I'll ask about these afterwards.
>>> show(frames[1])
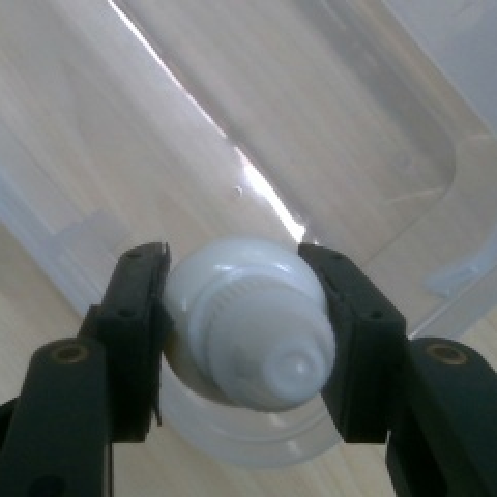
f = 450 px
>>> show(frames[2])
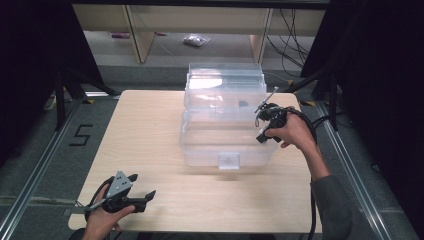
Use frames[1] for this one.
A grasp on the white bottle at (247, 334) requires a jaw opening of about 0.028 metres.
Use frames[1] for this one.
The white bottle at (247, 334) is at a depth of 0.069 metres.
